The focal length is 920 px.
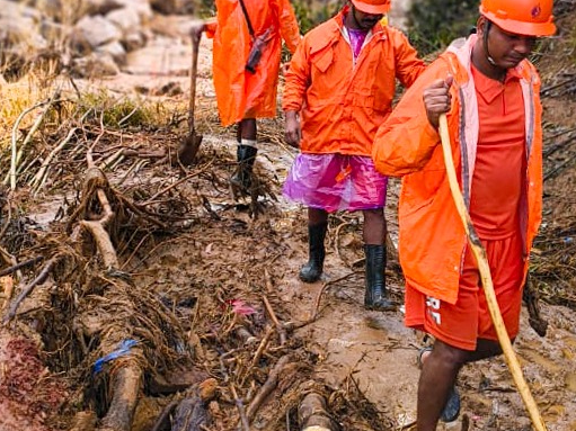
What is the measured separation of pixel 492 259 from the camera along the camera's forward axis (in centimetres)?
300

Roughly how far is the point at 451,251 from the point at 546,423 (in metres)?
1.14

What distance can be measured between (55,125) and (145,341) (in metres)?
2.83

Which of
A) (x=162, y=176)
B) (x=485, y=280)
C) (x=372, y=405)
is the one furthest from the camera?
(x=162, y=176)

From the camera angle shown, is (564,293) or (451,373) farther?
(564,293)

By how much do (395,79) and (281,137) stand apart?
2.04 m

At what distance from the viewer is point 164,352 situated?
3.73m

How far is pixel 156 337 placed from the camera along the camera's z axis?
373cm

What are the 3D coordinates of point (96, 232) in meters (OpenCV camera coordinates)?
(-0.89, 0.08, 4.25)

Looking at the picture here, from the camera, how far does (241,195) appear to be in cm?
539

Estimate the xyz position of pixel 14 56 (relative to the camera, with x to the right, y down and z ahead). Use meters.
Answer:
(-2.93, -1.70, 9.76)

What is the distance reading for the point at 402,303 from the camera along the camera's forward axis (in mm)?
4526

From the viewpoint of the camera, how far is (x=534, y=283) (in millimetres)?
4959

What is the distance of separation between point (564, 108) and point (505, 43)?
4105 millimetres

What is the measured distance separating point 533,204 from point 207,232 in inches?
95.6

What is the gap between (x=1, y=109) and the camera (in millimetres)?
6310

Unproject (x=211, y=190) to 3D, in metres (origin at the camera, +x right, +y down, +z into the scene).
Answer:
(-0.47, -0.15, 5.61)

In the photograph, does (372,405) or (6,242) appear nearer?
(372,405)

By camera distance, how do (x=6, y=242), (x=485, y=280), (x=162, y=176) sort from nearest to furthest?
(x=485, y=280) → (x=6, y=242) → (x=162, y=176)

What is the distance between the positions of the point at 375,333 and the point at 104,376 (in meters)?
1.32

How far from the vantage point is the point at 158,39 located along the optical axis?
12.5m

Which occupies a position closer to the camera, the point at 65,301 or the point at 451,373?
the point at 451,373

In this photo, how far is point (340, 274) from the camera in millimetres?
4793
